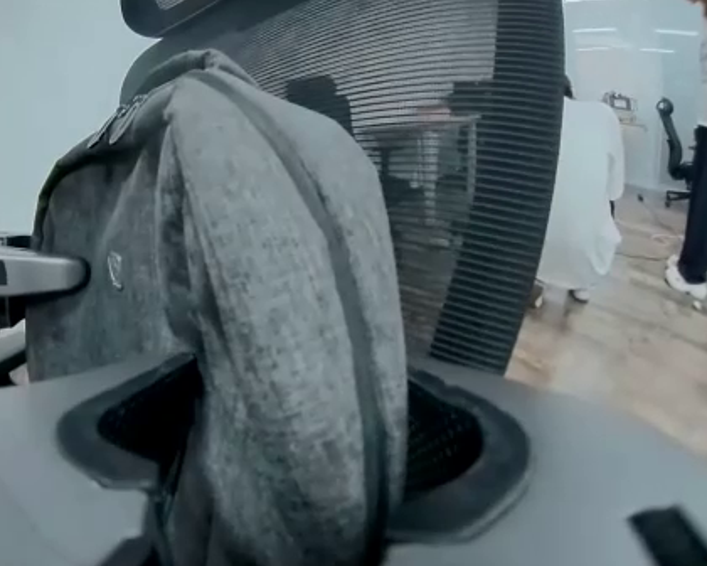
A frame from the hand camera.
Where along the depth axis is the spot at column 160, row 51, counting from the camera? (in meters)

0.180 meters

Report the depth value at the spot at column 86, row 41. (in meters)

0.404 meters

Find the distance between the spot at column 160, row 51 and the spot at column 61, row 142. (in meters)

1.145 meters

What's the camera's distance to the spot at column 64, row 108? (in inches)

19.2 inches

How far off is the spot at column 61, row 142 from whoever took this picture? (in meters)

0.542 meters

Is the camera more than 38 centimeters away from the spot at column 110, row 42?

yes

